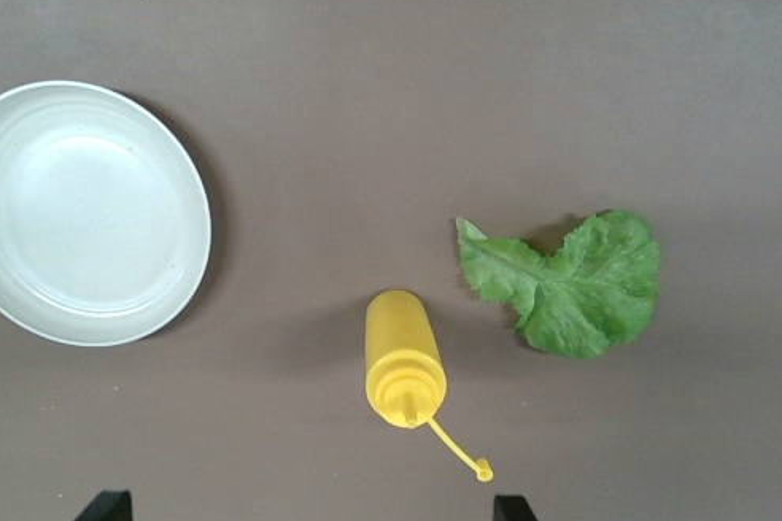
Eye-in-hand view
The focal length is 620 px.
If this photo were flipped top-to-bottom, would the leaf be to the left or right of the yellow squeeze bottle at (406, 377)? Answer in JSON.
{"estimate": "right"}
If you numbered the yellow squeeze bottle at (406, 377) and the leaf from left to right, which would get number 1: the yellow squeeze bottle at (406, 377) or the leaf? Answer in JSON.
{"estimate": "the yellow squeeze bottle"}
